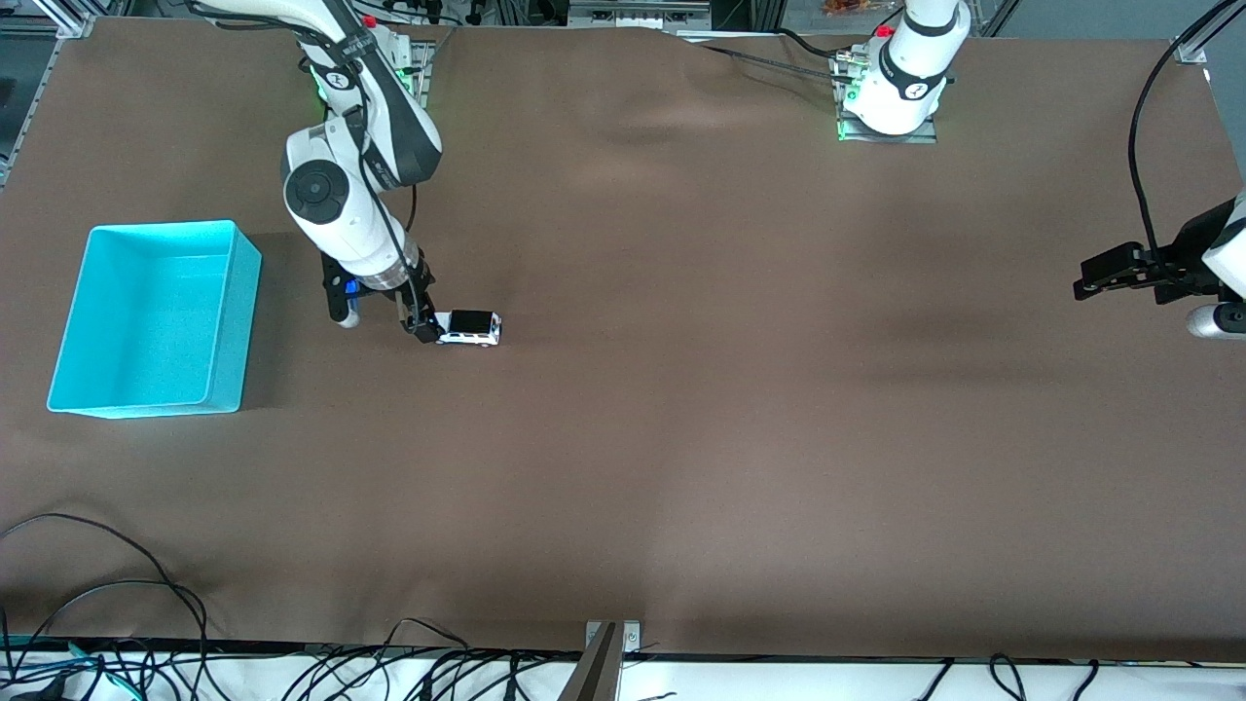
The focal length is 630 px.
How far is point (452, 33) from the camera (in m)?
1.320
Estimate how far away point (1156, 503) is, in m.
1.028
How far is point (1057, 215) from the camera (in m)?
1.191
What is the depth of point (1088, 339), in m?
1.116
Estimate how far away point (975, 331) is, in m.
1.120
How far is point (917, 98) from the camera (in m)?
1.161
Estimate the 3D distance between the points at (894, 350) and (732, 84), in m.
0.614
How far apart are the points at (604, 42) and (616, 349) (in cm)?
66.5
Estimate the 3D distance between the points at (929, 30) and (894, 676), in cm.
101.0
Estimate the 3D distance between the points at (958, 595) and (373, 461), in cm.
95.1
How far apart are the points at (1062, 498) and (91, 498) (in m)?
1.576
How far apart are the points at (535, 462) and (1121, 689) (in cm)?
95.2
